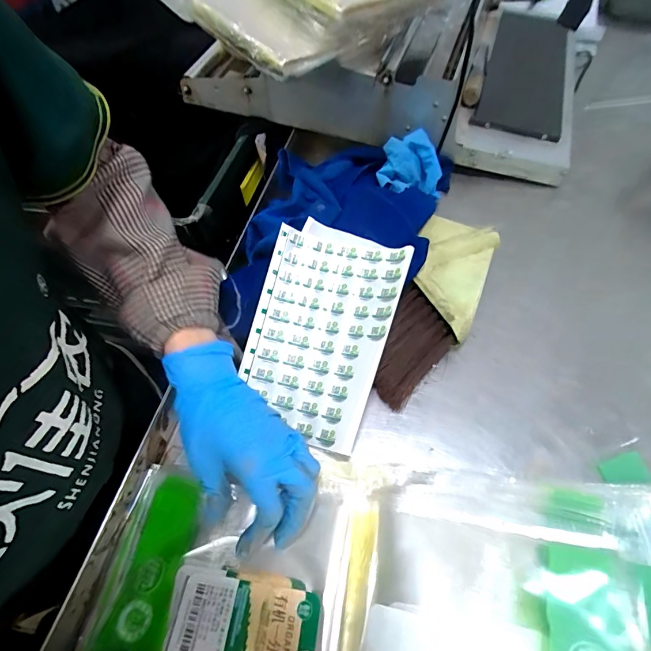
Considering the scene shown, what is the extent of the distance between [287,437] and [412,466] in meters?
0.115

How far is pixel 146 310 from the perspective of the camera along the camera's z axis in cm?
30.2

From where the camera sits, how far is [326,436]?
359 millimetres

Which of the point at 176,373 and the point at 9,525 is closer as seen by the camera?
the point at 9,525

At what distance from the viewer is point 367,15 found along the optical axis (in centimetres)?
47.4

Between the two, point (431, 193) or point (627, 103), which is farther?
point (627, 103)

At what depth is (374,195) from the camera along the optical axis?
482 millimetres

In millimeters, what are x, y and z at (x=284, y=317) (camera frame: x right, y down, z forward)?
(-42, -9, 403)

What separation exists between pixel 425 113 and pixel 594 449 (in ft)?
1.511

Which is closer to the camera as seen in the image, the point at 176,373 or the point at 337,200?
the point at 176,373

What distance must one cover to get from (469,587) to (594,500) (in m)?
0.141

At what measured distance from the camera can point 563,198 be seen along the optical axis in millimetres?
554

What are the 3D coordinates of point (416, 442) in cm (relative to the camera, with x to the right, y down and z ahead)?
(8.5, 11.0, 36.5)

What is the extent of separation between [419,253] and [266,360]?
0.669 feet

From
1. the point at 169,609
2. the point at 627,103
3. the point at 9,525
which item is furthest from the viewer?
the point at 627,103

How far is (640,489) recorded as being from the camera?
0.326m

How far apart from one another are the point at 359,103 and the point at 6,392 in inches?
20.90

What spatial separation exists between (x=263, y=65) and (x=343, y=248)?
26.5 cm

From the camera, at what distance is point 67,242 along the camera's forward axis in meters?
0.308

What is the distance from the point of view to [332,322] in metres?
0.399

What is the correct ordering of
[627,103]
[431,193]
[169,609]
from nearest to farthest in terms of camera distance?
[169,609]
[431,193]
[627,103]

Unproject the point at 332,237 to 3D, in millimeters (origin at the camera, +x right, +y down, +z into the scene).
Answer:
(8, -97, 425)

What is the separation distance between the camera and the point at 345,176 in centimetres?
51.6
